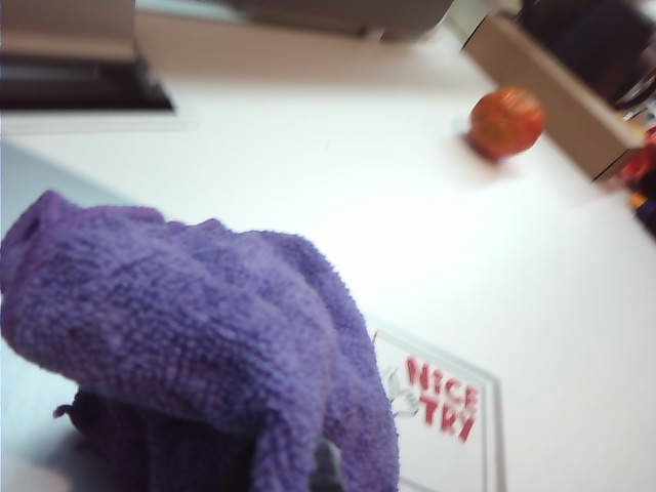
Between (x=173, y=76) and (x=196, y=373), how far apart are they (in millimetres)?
370

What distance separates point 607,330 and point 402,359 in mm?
263

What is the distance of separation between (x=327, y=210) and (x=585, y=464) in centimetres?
25.5

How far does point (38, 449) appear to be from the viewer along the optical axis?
0.173 metres

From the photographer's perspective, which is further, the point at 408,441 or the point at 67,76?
the point at 67,76

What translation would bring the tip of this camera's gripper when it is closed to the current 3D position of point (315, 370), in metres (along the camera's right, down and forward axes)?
(0.005, -0.013, -0.001)

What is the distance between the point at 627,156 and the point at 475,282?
1.343ft

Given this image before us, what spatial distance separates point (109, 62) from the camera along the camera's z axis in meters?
0.373

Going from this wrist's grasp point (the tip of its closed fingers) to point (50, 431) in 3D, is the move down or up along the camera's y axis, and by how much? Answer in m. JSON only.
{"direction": "down", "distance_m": 0.032}

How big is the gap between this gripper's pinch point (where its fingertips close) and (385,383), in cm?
17.4

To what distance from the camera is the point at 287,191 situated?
36.4cm

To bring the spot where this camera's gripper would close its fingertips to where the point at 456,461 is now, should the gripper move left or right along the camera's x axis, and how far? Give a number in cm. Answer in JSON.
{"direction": "right", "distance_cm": 7.3}

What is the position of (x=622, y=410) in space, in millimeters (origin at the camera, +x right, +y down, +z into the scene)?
(226, 129, 369)

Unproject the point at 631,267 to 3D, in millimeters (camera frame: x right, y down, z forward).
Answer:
(344, 23, 545)

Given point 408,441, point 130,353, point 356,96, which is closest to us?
point 130,353

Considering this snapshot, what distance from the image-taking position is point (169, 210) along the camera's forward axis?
0.300 metres

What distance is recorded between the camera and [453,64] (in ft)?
2.420

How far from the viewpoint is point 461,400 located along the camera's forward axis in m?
0.279

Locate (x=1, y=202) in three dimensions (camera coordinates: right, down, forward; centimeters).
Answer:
(-16.5, -2.2, 22.9)

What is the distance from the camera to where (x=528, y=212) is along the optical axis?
1.701ft

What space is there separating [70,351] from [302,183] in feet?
0.987

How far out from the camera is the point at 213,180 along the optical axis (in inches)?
13.24

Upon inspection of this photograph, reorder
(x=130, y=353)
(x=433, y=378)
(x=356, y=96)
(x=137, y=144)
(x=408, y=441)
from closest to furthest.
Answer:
(x=130, y=353) < (x=408, y=441) < (x=433, y=378) < (x=137, y=144) < (x=356, y=96)

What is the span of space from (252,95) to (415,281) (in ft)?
0.746

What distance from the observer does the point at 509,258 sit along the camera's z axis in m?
0.441

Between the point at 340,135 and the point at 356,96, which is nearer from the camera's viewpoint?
the point at 340,135

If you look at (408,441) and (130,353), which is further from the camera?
(408,441)
